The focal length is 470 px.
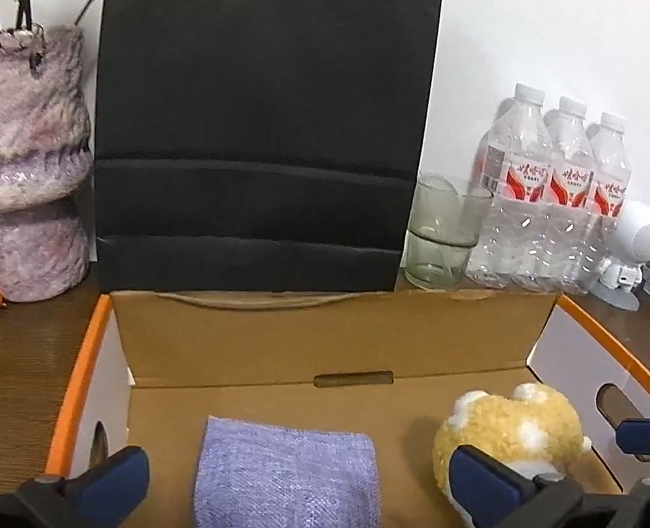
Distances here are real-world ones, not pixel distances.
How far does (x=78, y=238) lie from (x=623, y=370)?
1.511 feet

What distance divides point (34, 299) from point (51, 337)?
0.213 ft

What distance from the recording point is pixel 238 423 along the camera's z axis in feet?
0.831

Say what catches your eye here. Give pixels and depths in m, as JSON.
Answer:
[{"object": "folded purple cloth", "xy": [289, 498], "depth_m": 0.202}, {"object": "black paper bag", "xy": [264, 113], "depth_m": 0.341}, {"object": "purple vase", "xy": [18, 164], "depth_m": 0.310}, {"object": "open cardboard box", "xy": [238, 346], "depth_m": 0.291}]

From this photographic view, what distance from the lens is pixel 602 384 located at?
0.933 feet

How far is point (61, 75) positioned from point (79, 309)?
20.1cm

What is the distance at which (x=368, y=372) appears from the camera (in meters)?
0.325

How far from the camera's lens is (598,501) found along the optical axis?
7.7cm

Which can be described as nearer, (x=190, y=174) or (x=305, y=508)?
(x=305, y=508)

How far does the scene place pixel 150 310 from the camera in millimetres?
267

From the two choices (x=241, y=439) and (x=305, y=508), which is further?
(x=241, y=439)

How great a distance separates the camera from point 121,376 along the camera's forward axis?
259 mm

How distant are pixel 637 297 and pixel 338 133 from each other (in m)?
0.504

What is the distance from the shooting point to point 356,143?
355 millimetres

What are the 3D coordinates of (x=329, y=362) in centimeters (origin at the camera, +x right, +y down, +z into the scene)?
(0.3, 6.6, 31.3)

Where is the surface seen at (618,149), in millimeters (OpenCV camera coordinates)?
(344, -147, 469)

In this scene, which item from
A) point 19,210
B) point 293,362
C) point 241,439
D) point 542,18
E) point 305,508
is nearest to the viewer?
point 305,508

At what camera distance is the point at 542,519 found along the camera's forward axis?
2.80 inches
